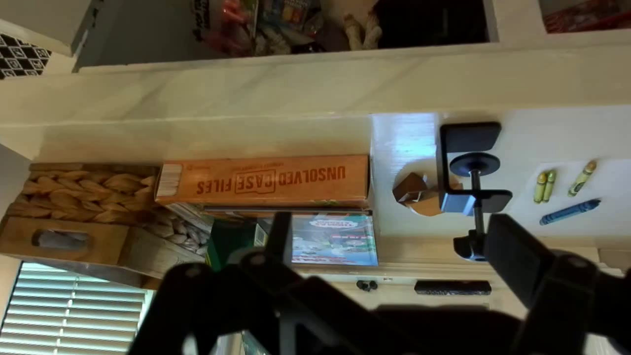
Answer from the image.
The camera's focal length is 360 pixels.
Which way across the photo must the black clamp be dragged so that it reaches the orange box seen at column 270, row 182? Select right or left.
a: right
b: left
b
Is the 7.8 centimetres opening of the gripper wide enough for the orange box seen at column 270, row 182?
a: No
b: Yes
b
